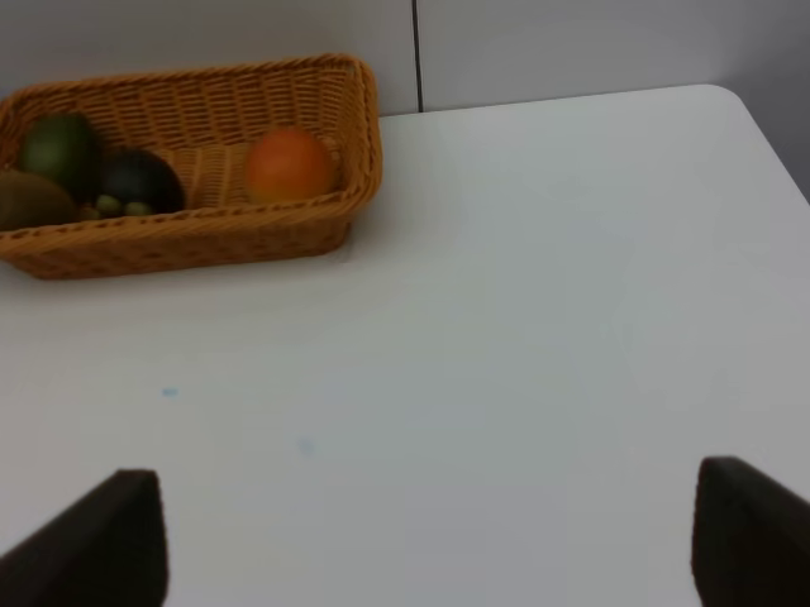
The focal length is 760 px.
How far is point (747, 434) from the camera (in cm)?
42.6
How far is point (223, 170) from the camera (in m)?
0.616
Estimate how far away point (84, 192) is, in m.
0.582
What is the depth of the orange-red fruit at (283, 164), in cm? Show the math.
Physical size ≈ 6.3 cm
Edge pixels: (247, 168), (332, 159)
Size in pixels = √((332 - 247)² + (168 - 159)²) = 85 px
Distance = focal length · physical size / size in pixels = 760 · 6.3 / 85 = 56.3 cm
